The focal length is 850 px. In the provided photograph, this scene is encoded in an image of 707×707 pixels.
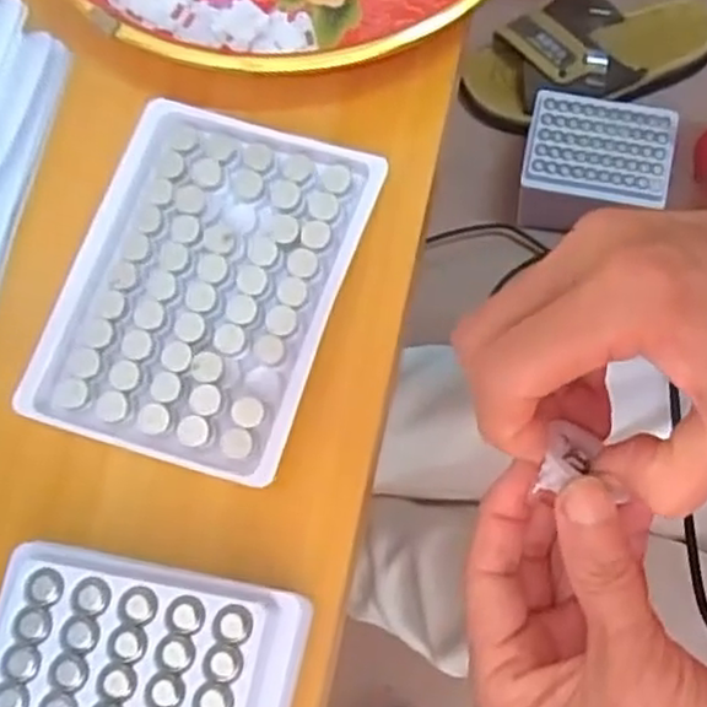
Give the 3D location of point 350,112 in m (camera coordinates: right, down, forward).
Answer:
(0.001, -0.095, 0.347)

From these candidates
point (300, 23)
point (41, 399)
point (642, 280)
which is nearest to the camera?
point (642, 280)

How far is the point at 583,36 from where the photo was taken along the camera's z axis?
2.776 ft

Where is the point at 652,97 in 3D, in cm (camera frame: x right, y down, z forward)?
(30.9, -26.3, 85.0)

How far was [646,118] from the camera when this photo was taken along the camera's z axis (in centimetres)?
74.4

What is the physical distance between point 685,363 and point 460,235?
0.627 meters

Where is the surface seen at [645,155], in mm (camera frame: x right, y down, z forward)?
(262, -177, 737)

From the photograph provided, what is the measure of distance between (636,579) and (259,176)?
202 millimetres

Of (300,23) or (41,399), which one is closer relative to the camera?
(41,399)

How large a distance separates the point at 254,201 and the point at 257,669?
6.65 inches

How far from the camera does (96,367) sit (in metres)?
0.323

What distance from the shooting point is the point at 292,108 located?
35.0 centimetres

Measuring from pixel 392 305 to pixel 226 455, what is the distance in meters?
0.092

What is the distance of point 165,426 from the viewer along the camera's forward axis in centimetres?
31.1

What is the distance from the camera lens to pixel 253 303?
1.044 feet

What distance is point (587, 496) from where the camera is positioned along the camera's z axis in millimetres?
225

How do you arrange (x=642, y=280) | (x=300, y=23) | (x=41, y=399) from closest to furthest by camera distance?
(x=642, y=280)
(x=41, y=399)
(x=300, y=23)

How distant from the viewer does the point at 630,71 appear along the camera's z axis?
2.740 feet

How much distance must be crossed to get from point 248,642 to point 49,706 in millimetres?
62

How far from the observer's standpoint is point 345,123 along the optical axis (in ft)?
1.145

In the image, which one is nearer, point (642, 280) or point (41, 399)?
point (642, 280)

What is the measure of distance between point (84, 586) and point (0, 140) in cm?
17.0
